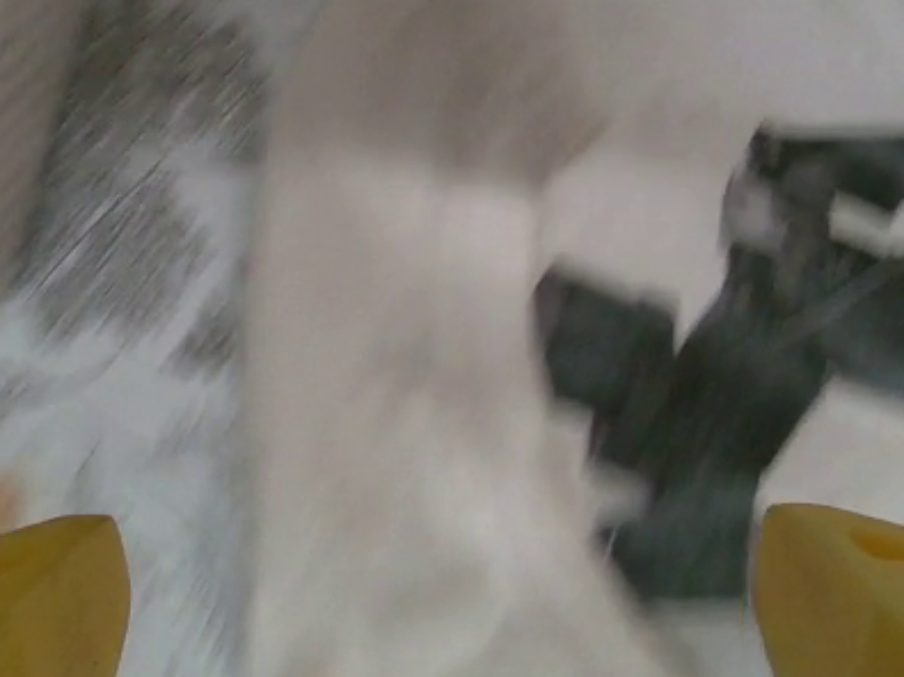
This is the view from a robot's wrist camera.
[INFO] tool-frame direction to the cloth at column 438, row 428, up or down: down
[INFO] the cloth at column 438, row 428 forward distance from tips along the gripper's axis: 119 millimetres
